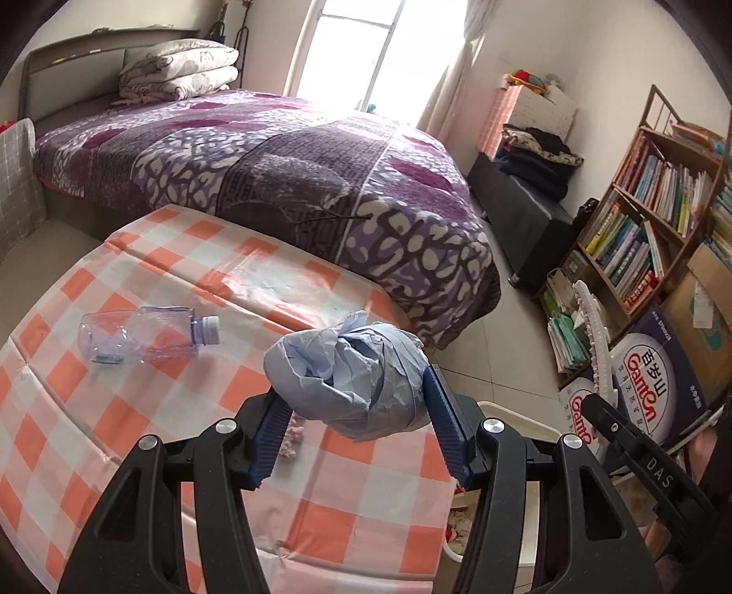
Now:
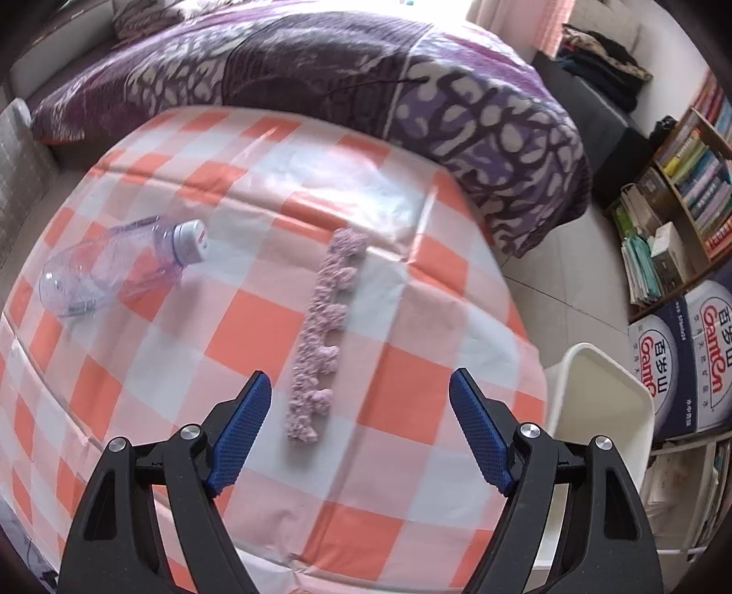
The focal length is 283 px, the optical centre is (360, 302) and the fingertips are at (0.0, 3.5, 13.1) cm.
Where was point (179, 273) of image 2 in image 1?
[197, 349]
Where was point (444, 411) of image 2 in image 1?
[377, 442]
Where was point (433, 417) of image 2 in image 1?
[370, 445]
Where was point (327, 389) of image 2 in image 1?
[301, 426]
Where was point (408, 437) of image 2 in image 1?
[353, 458]
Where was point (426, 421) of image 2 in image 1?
[365, 448]
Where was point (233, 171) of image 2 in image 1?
[232, 282]
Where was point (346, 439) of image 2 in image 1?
[313, 459]
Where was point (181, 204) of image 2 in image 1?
[196, 300]
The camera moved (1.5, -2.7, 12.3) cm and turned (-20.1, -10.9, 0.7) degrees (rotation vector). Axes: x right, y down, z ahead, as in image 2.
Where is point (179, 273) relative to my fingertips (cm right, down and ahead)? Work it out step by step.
Match in image 1: (197, 349)
Lens distortion: large, but it mostly cancels out here
Without the rotation = (197, 349) rotated by (20.1, 10.9, -0.7) degrees = (262, 250)
Shift in x = 262 - 179 = 83 px
Pixels from centre = 262 - 360 = -98 px
Depth = (focal length · move right - pixels from centre · move ahead) / shift = (283 · 1.5 - (-98) · 12.3) / 83 = (424.5 - (-1205.4)) / 83 = 1629.9 / 83 = 19.6 cm
Right of the camera ≈ -14.9 cm
Down from the camera ≈ -2.4 cm
From the fingertips = (right, down, depth) - fingertips = (-14.9, -2.4, 19.6) - (0.0, 3.5, 13.1) = (-14.9, -5.9, 6.5) cm
If I closed now, would that point be between the fingertips? no
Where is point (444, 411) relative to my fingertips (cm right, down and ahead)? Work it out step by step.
Match in image 1: (377, 442)
Lens distortion: too large to triangulate
Depth ≈ 17.8 cm
Right of the camera ≈ 5.8 cm
Down from the camera ≈ 7.5 cm
From the fingertips = (right, down, depth) - fingertips = (5.8, 7.5, 17.8) - (0.0, 3.5, 13.1) = (5.8, 4.0, 4.7) cm
If I closed now, would that point be between the fingertips? no
